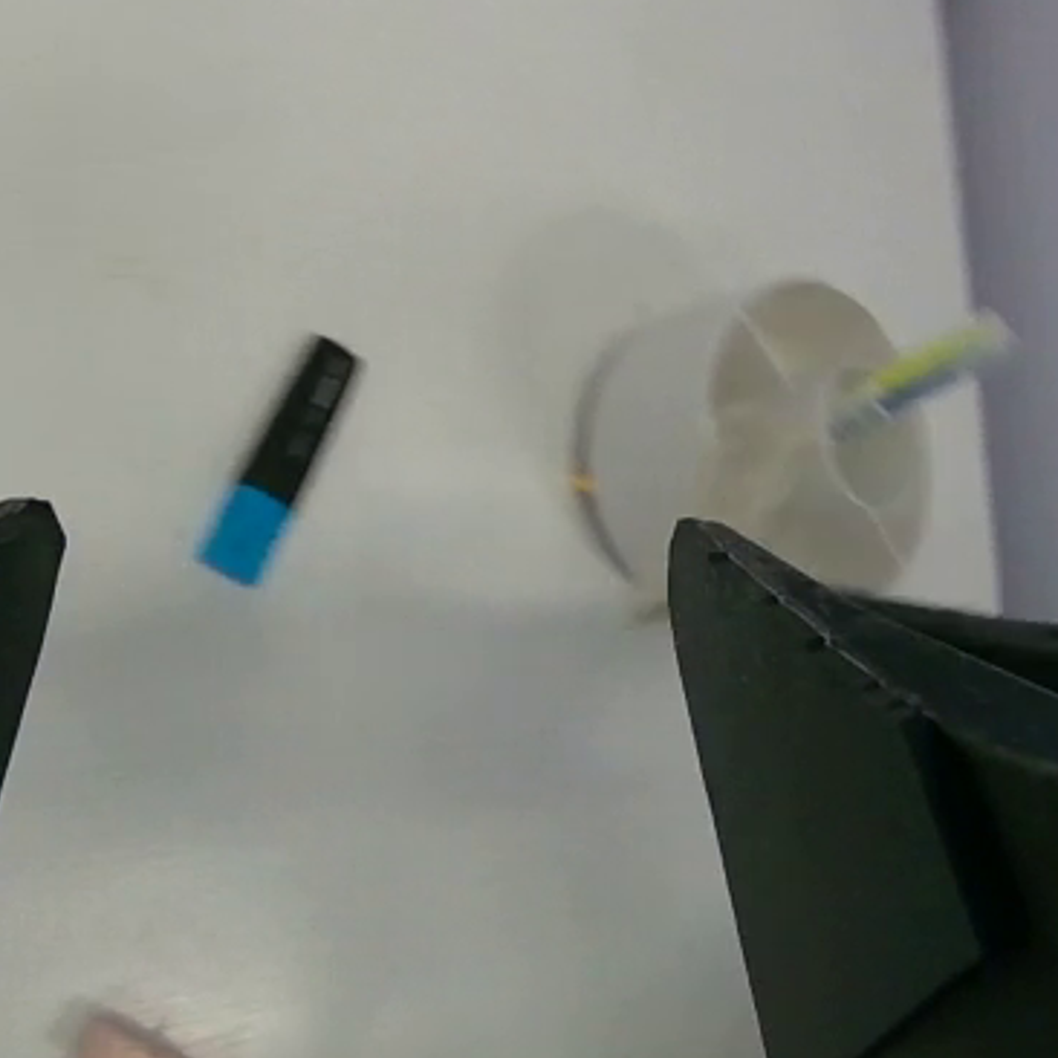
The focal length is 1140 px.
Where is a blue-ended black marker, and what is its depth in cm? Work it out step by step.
Position in the image: (264, 498)
Endpoints: (225, 572), (339, 345)
Apparent size = sqrt((339 - 225)^2 + (572 - 345)^2) = 254 px
Physical size ≈ 10.4 cm
Depth = focal length * physical size / apparent size = 1140 * 10.4 / 254 = 46.7 cm
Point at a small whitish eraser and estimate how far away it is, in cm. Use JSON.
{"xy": [134, 1050], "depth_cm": 39.0}
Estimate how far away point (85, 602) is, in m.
0.410
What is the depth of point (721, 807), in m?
0.124
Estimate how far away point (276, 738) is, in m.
0.441
